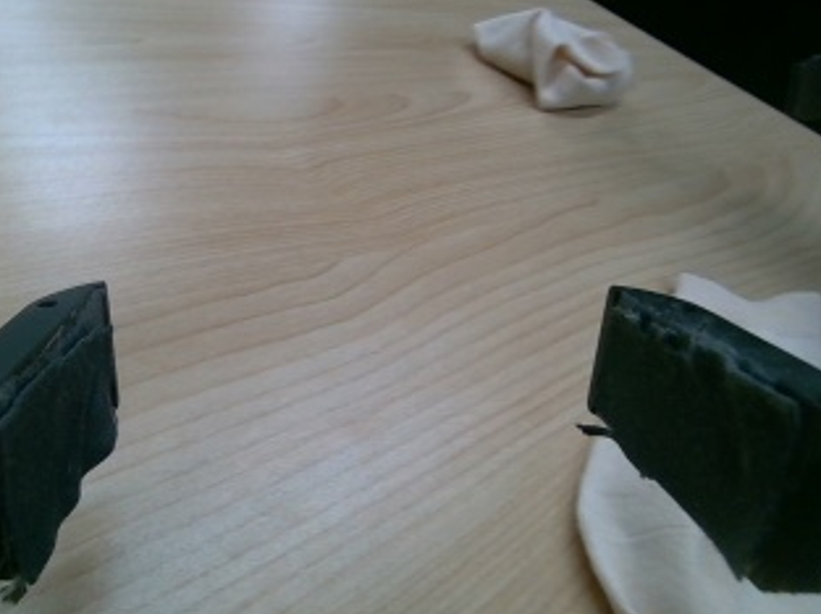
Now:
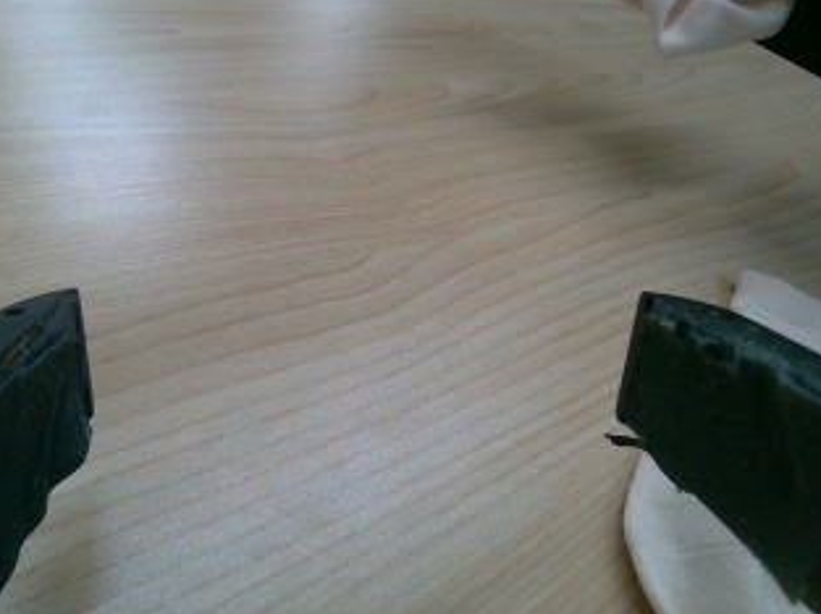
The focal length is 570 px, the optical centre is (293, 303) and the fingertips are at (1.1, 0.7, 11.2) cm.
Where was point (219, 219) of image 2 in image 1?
[189, 227]
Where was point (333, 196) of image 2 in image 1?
[299, 204]
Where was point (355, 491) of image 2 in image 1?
[327, 489]
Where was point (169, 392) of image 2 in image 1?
[145, 398]
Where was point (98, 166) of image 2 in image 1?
[67, 175]
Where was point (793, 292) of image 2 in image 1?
[725, 293]
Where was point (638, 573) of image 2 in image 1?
[590, 557]
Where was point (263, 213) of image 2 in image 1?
[232, 221]
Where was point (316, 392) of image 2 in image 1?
[287, 395]
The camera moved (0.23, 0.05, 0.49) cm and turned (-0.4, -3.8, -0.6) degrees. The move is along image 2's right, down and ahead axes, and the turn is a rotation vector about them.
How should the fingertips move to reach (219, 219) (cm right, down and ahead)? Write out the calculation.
In image 1: (189, 227)
Lens distortion: small
Without the rotation = (189, 227) rotated by (0.4, 3.8, 0.6) degrees = (228, 223)
Shift in x = 228 − 219 = 9 px, too small to triangulate
Depth ≈ 17.4 cm
Right of the camera = (x − centre x) × depth ÷ focal length = (219 − 293) × 17.4 ÷ 570 = -2.3 cm
Down from the camera = (y − centre y) × depth ÷ focal length = (219 − 303) × 17.4 ÷ 570 = -2.6 cm
Offset = (right, down, depth) − fingertips = (-2.3, -2.6, 17.4) − (1.1, 0.7, 11.2) = (-3.4, -3.3, 6.2) cm
Between the fingers? no
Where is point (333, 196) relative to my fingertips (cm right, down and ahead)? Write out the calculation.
In image 1: (299, 204)
Lens distortion: small
Without the rotation = (299, 204) rotated by (0.4, 3.8, 0.6) degrees = (338, 200)
Shift in x = 338 − 333 = 5 px, too small to triangulate
Depth ≈ 19.7 cm
Right of the camera = (x − centre x) × depth ÷ focal length = (333 − 293) × 19.7 ÷ 570 = 1.4 cm
Down from the camera = (y − centre y) × depth ÷ focal length = (196 − 303) × 19.7 ÷ 570 = -3.7 cm
Offset = (right, down, depth) − fingertips = (1.4, -3.7, 19.7) − (1.1, 0.7, 11.2) = (0.3, -4.4, 8.5) cm
Between the fingers? no
